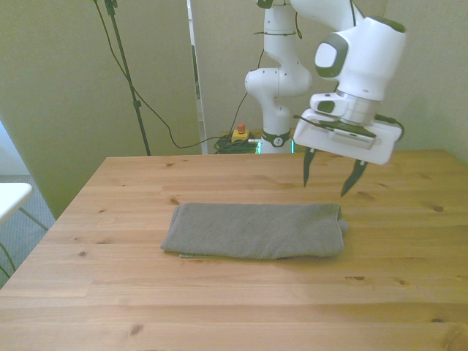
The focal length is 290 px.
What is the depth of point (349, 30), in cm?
55.1
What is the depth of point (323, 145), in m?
0.603
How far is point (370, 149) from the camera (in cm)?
58.6
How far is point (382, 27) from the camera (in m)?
0.483
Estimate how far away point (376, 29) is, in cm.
48.4
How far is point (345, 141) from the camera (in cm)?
59.0
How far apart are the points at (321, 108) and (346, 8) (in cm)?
29.7
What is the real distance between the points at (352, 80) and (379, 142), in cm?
14.0
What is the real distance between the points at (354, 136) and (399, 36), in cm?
18.8
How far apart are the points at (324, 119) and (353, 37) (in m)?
0.154
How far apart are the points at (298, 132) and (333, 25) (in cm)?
32.1
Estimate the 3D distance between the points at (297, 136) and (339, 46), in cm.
18.5
